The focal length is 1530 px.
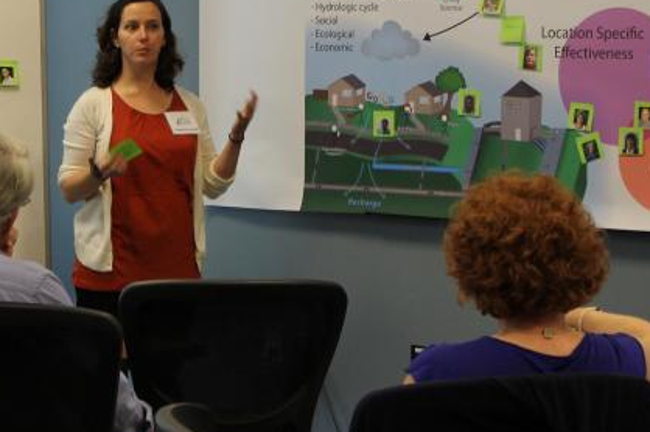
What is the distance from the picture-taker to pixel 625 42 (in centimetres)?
498

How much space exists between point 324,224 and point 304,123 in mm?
370

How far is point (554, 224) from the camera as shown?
2676 mm

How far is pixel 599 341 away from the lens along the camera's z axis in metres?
2.66

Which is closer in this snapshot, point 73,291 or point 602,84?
point 602,84

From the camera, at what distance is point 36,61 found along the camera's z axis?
17.9 feet

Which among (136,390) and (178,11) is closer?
(136,390)

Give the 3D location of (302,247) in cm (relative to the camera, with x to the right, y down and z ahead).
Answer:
(-8, 12, 560)

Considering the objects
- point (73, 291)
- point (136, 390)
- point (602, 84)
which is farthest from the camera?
point (73, 291)

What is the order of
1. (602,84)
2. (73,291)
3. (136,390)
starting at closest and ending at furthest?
(136,390), (602,84), (73,291)

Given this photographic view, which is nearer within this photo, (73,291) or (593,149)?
(593,149)

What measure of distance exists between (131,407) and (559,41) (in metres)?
2.40

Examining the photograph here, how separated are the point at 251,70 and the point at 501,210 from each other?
3010mm

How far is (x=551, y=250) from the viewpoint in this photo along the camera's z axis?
2.65 meters

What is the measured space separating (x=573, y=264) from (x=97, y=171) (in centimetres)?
256

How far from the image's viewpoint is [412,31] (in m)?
5.30

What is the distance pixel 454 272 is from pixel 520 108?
2.51 metres

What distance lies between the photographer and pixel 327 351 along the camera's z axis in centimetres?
358

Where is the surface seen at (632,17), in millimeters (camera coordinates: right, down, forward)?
(965, -625, 4966)

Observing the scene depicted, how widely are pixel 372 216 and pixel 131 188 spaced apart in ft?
2.93

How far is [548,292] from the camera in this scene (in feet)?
8.67

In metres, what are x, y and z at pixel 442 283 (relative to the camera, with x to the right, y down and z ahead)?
(0.40, 0.23, 5.35)

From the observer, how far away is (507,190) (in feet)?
9.06
